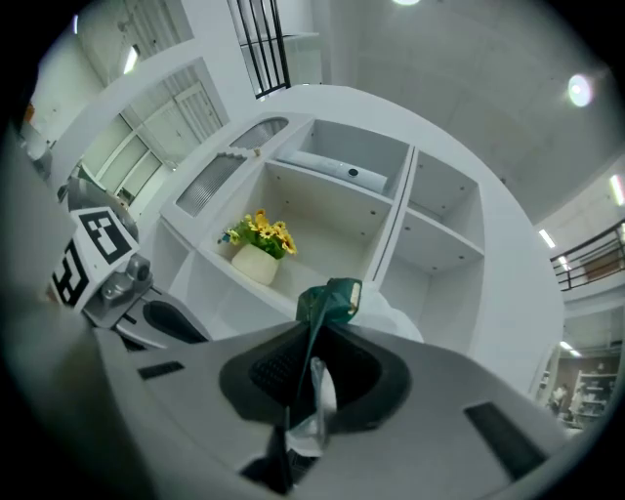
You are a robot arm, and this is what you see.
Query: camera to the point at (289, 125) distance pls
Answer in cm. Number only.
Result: 46.0
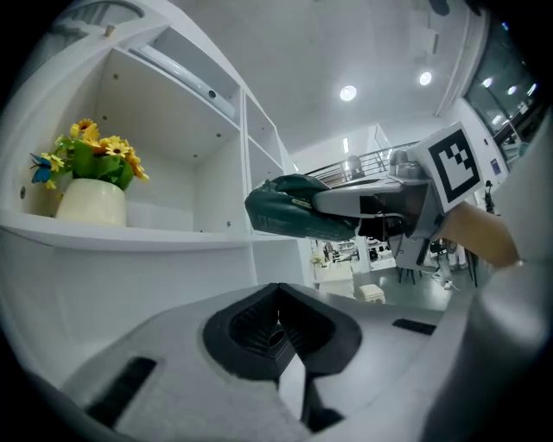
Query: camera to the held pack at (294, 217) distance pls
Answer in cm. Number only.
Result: 16.7
